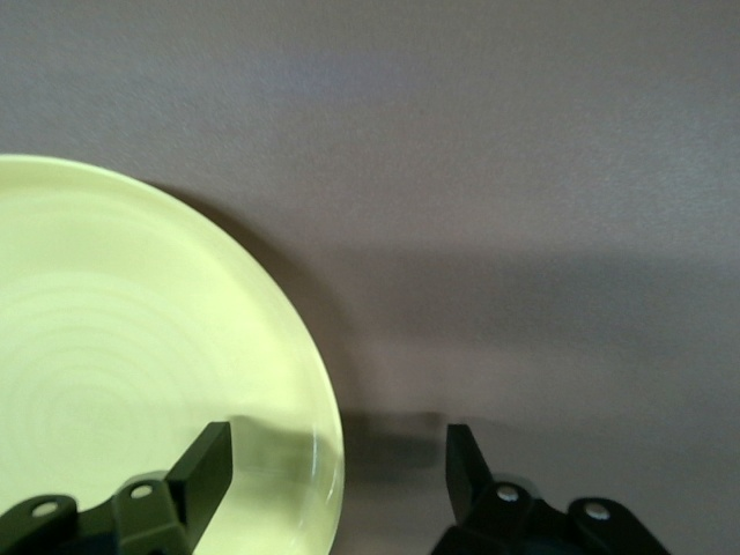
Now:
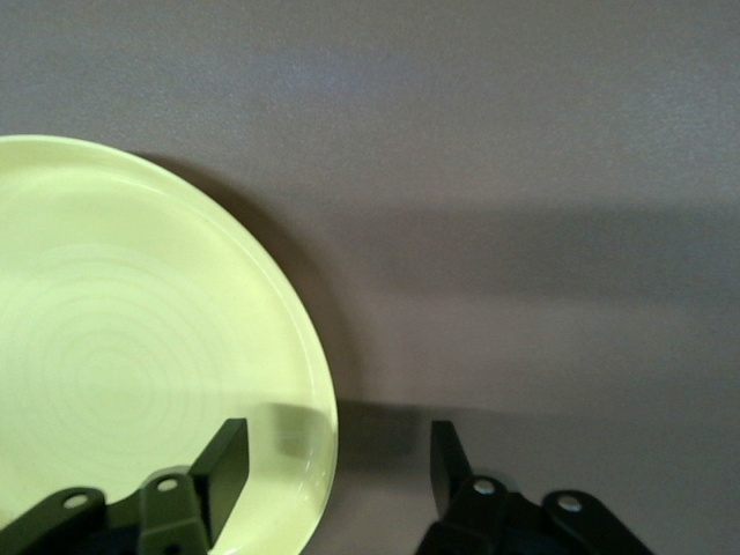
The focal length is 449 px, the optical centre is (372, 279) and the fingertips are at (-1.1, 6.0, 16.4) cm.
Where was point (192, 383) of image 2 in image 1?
[177, 406]
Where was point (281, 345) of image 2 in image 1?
[281, 364]
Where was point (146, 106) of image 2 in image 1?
[165, 136]
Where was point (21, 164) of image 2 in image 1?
[17, 185]
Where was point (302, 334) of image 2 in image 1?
[306, 355]
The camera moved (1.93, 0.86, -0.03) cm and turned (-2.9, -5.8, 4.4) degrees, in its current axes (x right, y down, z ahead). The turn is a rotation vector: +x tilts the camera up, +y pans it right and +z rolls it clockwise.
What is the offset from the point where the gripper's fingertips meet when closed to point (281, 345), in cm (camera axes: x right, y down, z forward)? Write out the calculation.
Same point in image 1: (281, 364)
Lens distortion: small
Without the rotation = (281, 364) rotated by (2.9, 5.8, -4.4) degrees = (334, 344)
Shift in x = 334 − 281 = 53 px
Pixels from centre = 334 − 372 = -38 px
Depth = (focal length × move right − pixels from centre × move ahead) / shift = (449 × 1.93 − (-38) × (-0.03)) / 53 = (866.57 − 1.14) / 53 = 865.43 / 53 = 16.3 cm
Right of the camera = (x − centre x) × depth / focal length = (281 − 372) × 16.3 / 449 = -3.3 cm
Down from the camera = (y − centre y) × depth / focal length = (345 − 279) × 16.3 / 449 = 2.4 cm
From the fingertips = (right, down, depth) − fingertips = (-3.3, 2.4, 16.3) − (-1.1, 6.0, 16.4) = (-2.2, -3.6, -0.1) cm
Would closing now pinch that exact spot? no
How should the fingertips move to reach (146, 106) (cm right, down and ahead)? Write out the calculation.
Same point in image 1: (165, 136)
Lens distortion: small
Without the rotation = (165, 136) rotated by (2.9, 5.8, -4.4) degrees = (204, 131)
Shift in x = 204 − 146 = 58 px
Pixels from centre = 204 − 372 = -168 px
Depth = (focal length × move right − pixels from centre × move ahead) / shift = (449 × 1.93 − (-168) × (-0.03)) / 58 = (866.57 − 5.04) / 58 = 861.53 / 58 = 14.9 cm
Right of the camera = (x − centre x) × depth / focal length = (146 − 372) × 14.9 / 449 = -7.5 cm
Down from the camera = (y − centre y) × depth / focal length = (106 − 279) × 14.9 / 449 = -5.7 cm
From the fingertips = (right, down, depth) − fingertips = (-7.5, -5.7, 14.9) − (-1.1, 6.0, 16.4) = (-6.4, -11.7, -1.5) cm
Would closing now pinch that exact spot? no
